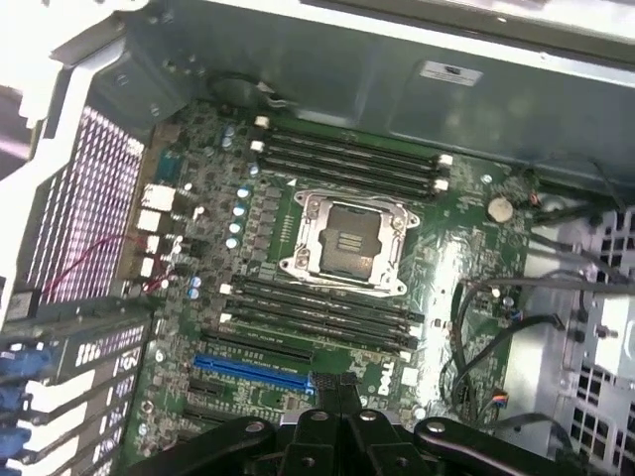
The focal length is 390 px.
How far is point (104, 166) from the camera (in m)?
0.246
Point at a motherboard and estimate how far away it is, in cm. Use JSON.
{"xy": [324, 248], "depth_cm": 31.9}
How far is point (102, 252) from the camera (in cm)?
26.4
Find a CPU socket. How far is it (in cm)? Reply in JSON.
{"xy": [351, 235], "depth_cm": 32.0}
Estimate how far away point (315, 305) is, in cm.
31.5
